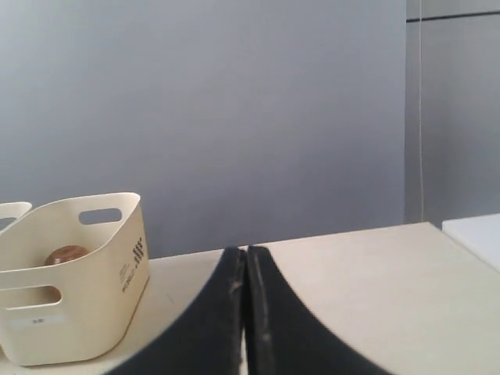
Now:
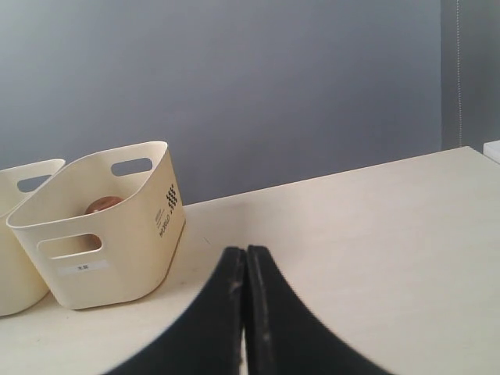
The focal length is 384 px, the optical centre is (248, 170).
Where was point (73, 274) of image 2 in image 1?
[26, 327]
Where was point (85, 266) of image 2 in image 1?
[40, 320]
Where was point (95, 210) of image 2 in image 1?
[57, 259]
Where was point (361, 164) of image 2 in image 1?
[328, 229]
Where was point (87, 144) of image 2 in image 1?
[56, 189]
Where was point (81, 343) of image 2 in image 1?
out of view
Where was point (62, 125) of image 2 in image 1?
[33, 167]
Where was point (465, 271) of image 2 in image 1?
[423, 346]
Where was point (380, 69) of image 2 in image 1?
[349, 141]
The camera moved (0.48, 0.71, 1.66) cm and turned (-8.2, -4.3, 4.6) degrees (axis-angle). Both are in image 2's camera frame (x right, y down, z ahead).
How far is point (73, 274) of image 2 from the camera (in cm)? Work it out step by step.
In image 1: (26, 327)
Lens distortion: small
Corrected for the turn = (26, 327) rotated by (8.2, 4.3, -4.6) degrees = (82, 276)
Parallax in x = 82 - 73 = 9 px, too small to triangulate
Estimated depth: about 49.4 cm
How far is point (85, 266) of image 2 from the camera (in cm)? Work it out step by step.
In image 1: (40, 320)
Lens distortion: small
Corrected for the turn = (40, 320) rotated by (8.2, 4.3, -4.6) degrees = (94, 269)
Parallax in x = 94 - 85 = 9 px, too small to triangulate
Estimated depth: about 48.7 cm
